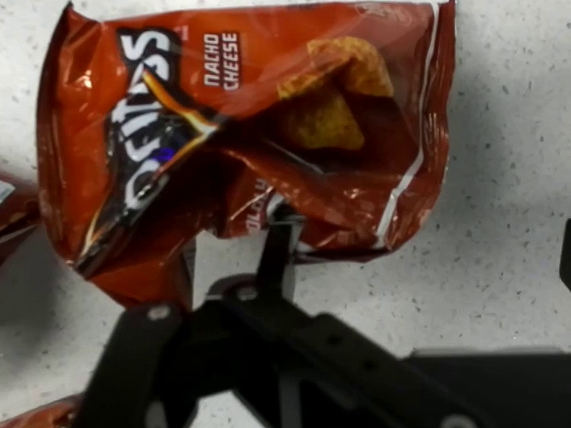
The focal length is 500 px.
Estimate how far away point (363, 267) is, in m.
0.218
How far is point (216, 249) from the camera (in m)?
0.214
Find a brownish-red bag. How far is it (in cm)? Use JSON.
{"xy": [300, 140], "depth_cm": 14.2}
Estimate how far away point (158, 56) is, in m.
0.141
